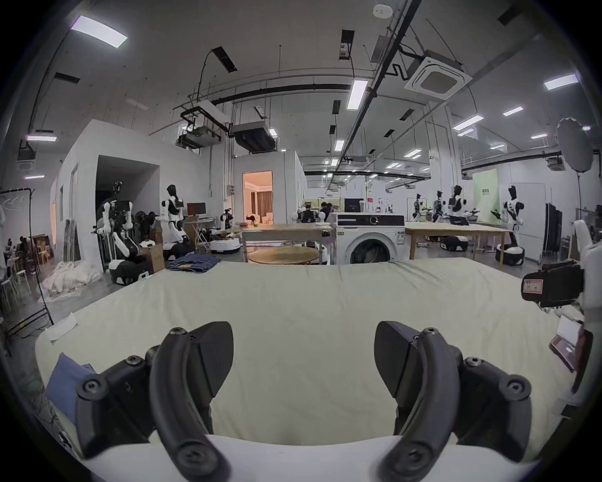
1. Range to the point at (x=284, y=303)? Use m. No need to be exact. Leave out the unit.
0.6
2. Estimate the distance between the camera and the point at (x=316, y=203). Use m. No need to be exact. Leave out the unit.
7.4
3. What is the distance between the point at (x=456, y=280) and the point at (x=309, y=292), measured point to point? Use m. No need to be exact. Leave out the unit.
0.7
4. Let me check the distance from the point at (x=284, y=303) to the point at (x=316, y=203). Use m. No need to be exact. Leave out the unit.
7.1
5. between the point at (x=285, y=252) and the point at (x=456, y=280) which is further from camera
point at (x=285, y=252)
6. Next: the point at (x=309, y=292) or the point at (x=275, y=196), which is closer to the camera?
point at (x=309, y=292)
7. Checking: how far is the point at (x=275, y=196) from the point at (x=285, y=252)? Use m. No need to be exact. Leave out the unit.
4.7
